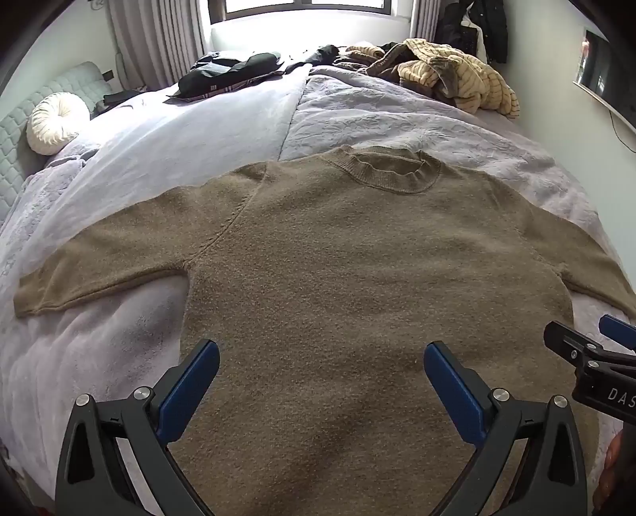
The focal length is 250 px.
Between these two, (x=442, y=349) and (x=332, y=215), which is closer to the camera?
(x=442, y=349)

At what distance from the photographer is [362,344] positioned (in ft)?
0.580

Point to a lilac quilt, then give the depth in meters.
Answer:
(398, 115), 0.377 meters

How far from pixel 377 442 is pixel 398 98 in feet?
1.974

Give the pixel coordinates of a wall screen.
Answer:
[604,83]

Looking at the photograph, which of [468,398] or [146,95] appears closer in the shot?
[468,398]

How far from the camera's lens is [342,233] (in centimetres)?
23.9

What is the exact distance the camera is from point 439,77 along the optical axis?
0.456 m

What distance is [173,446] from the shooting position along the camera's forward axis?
12.2 cm

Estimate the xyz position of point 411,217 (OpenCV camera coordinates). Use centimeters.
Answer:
(10.1, -6.0, 25.5)

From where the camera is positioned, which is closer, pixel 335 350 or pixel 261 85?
pixel 335 350

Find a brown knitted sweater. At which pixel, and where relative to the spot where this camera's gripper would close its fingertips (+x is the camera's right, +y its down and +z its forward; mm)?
(338, 270), offset (17, -35, 85)

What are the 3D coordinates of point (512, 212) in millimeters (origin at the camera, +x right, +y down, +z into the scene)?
(278, -85, 267)

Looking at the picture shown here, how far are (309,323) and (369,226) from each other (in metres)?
0.119

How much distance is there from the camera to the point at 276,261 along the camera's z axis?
0.710ft

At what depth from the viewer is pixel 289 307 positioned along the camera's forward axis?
196 millimetres

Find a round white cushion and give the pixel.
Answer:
(56, 123)

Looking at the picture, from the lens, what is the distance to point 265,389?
16.1 cm

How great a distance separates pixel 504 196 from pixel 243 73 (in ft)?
2.391

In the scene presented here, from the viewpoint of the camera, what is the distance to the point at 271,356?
175mm

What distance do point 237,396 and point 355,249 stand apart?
16.4cm
